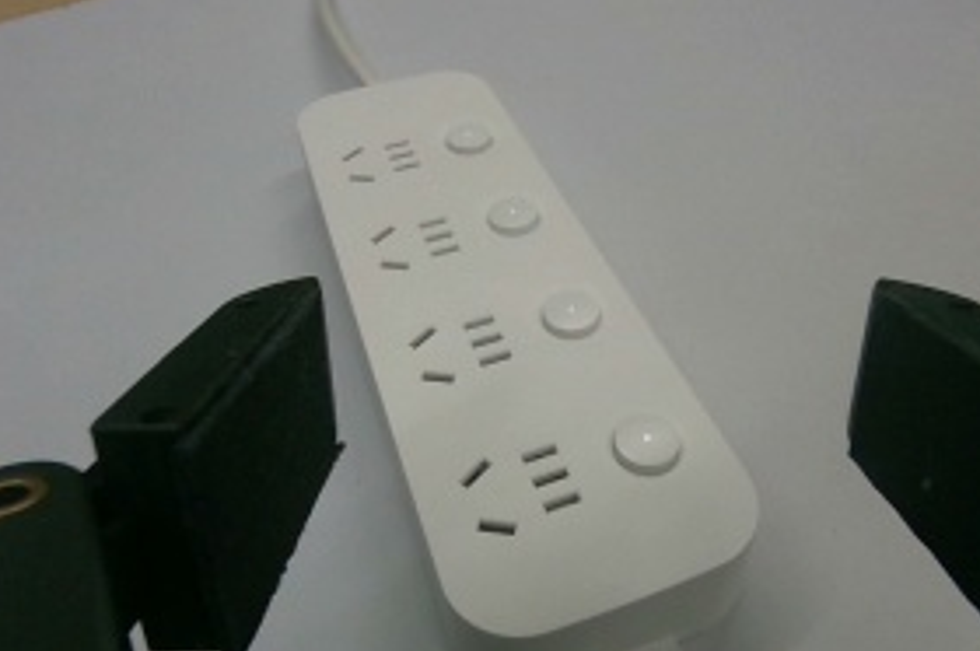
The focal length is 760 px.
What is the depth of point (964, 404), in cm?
8.8
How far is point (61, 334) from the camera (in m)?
0.235
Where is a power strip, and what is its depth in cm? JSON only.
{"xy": [586, 502], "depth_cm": 15.7}
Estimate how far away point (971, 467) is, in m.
0.087
